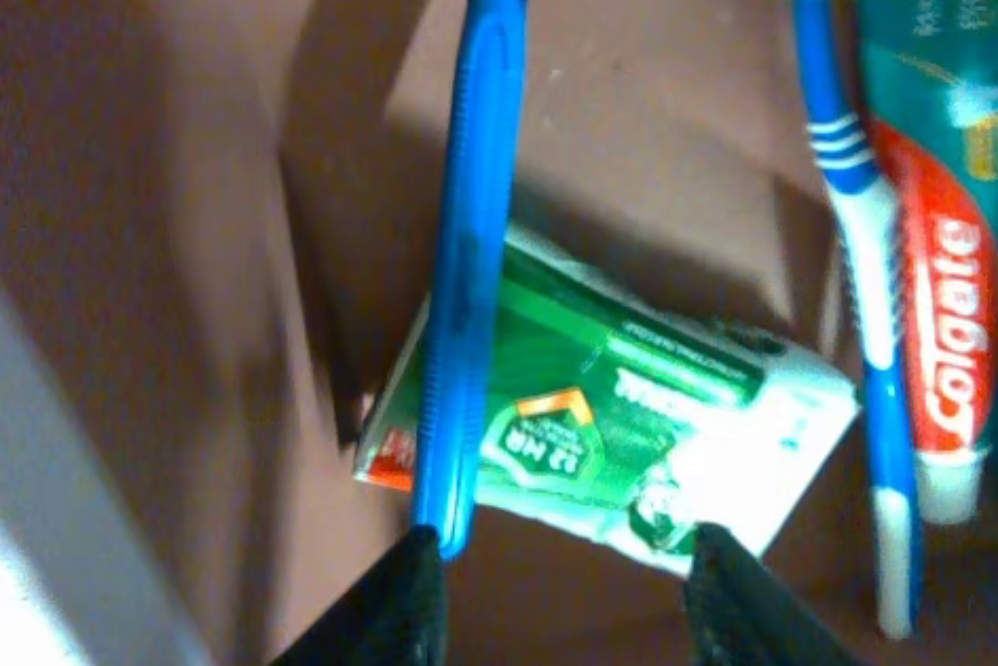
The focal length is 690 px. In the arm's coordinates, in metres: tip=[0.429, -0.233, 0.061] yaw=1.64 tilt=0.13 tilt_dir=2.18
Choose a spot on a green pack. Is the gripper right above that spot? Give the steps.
Green pack: pixel (667, 421)
Where the gripper would land: (549, 436)
Gap right in the picture: about 0.021 m
Gap up in the picture: about 0.003 m
Picture right, in the arm's axes = (cos(yaw), sin(yaw)) = (cos(1.64), sin(1.64)) = (-0.069, 0.998)
Picture up, in the arm's axes = (-sin(yaw), cos(yaw)) = (-0.998, -0.069)
Move = gap right * picture right + gap up * picture up = 0.021 * (-0.069, 0.998) + 0.003 * (-0.998, -0.069) = (-0.004, 0.021) m
Goal = tip + move = (0.429, -0.233) + (-0.004, 0.021) = (0.425, -0.212) m
Distance to move = sqrt((-0.004)^2 + 0.021^2) = 0.021 m
Lined up (within 0.02 m)? 0.021 >= 0.02, so no
